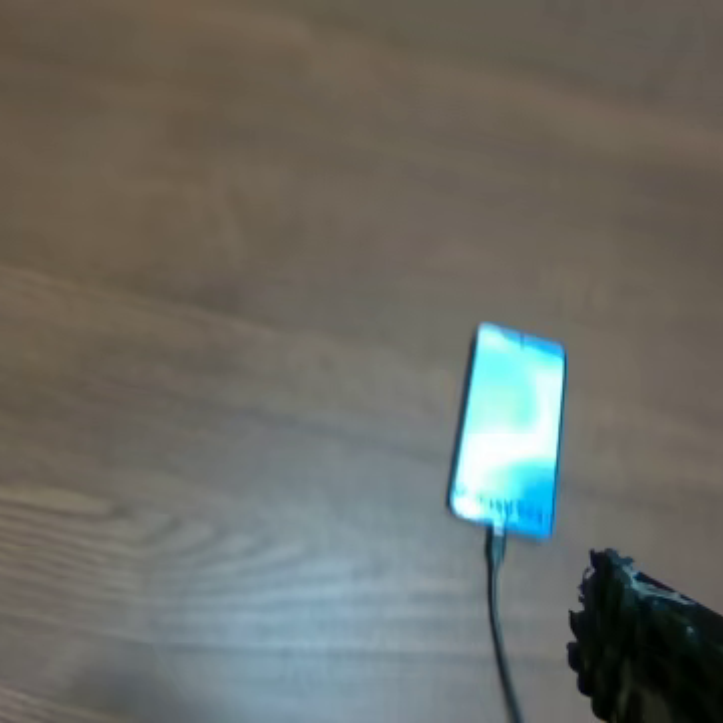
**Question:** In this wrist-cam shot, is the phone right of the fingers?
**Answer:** yes

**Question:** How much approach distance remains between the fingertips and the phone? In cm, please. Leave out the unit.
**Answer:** 37.0

